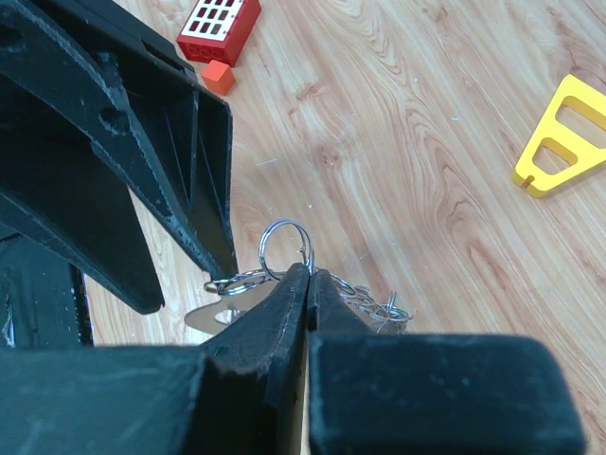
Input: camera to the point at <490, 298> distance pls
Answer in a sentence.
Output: The point at <490, 298> has a depth from the camera of 34.1 centimeters.
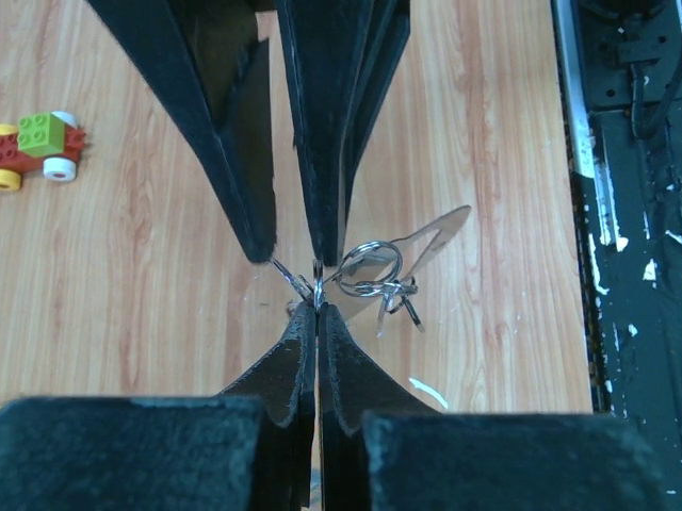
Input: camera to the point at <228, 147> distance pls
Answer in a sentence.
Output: The point at <228, 147> has a depth from the camera of 11.0 centimeters.
